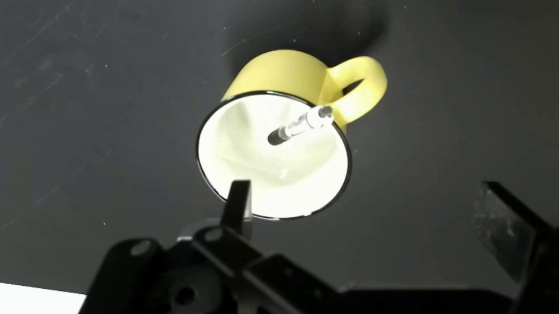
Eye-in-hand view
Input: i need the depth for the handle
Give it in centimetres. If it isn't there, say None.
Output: 24.4
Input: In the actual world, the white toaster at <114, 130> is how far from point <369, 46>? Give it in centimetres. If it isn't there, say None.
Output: None
